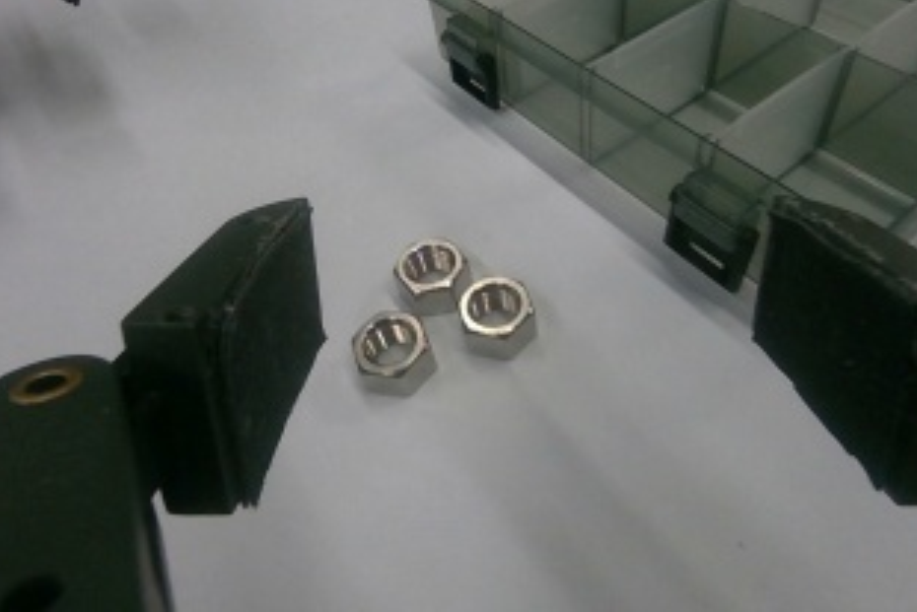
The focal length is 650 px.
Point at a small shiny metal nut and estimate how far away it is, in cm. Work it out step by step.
Position in the image: (394, 362)
Opposite edges: (380, 313), (407, 395)
Size in the image = √((407 - 380)² + (395 - 313)²) = 86 px
Real size ≈ 2.4 cm
Depth = focal length · real size / size in the image = 650 · 2.4 / 86 = 18.1 cm
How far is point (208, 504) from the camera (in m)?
0.074
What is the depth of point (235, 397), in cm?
7.2
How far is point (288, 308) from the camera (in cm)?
9.0
